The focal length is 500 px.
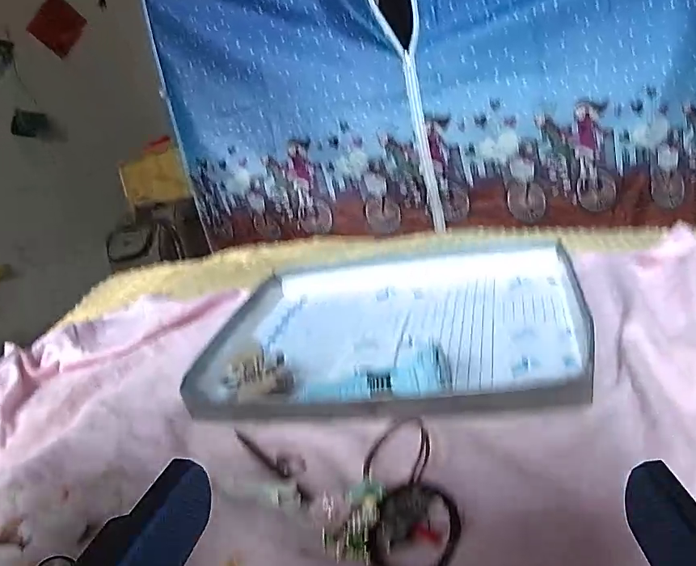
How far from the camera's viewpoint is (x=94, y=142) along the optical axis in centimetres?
241.9

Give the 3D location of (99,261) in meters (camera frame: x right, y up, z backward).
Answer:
(-1.351, 0.136, -2.453)

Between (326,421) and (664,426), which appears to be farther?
(326,421)

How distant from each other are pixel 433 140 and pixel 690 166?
634mm

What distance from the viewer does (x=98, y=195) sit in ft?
8.047

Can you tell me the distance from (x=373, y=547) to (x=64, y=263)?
98.20 inches

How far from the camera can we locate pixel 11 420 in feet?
1.406

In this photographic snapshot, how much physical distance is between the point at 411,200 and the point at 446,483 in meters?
1.014

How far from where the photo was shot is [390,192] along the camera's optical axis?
1250mm

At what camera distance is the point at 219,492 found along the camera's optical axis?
11.52 inches

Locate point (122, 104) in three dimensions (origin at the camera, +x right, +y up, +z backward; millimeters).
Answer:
(-1339, 1046, -2571)

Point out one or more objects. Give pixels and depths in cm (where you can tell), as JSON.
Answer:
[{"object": "shallow grey-rimmed tray", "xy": [395, 403], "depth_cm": 34.9}, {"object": "dark cord bracelet", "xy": [419, 534]}, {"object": "thin dark hairpin", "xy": [268, 460], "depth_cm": 35.0}]

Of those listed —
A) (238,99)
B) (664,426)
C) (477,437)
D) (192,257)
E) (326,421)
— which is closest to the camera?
(664,426)

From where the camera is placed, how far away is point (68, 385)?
48.1cm

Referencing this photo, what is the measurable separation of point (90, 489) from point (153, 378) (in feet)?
0.634

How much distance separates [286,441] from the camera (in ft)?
1.201

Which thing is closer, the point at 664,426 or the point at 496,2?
the point at 664,426

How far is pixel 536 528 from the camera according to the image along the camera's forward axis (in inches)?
8.97
